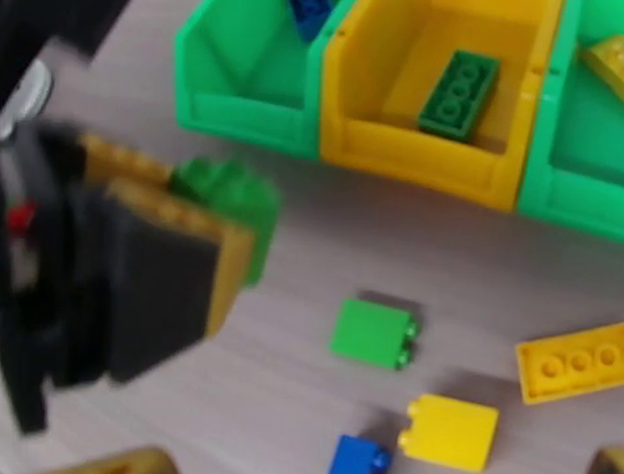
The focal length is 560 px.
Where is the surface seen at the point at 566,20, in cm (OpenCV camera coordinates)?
(13.8, -12.0, 26.3)

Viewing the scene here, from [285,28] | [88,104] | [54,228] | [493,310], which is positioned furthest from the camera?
[88,104]

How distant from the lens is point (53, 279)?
0.446 ft

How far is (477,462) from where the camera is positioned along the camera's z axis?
23.4cm

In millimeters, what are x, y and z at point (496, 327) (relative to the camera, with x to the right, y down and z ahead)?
(100, 50, 288)

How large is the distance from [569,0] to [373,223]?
18.0 cm

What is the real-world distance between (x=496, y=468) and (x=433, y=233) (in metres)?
0.142

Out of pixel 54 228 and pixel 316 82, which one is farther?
pixel 316 82

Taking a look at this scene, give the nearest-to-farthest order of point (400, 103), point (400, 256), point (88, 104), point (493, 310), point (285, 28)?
point (493, 310)
point (400, 256)
point (400, 103)
point (285, 28)
point (88, 104)

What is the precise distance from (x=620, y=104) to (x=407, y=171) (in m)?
0.158

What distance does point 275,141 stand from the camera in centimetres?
34.3

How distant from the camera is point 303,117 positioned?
1.072ft

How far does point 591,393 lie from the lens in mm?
255

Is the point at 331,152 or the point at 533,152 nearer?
the point at 533,152

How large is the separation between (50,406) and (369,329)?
24.5 centimetres

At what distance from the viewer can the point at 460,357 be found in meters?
0.288

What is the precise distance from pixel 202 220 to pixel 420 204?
191mm

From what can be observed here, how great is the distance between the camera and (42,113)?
19.71 inches

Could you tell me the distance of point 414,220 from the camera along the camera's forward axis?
331 mm

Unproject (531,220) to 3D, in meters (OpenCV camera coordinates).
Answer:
(0.128, -0.009, 0.307)

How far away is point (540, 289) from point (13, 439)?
38.9cm

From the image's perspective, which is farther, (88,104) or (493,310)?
(88,104)

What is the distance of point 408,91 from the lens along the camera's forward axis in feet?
1.200
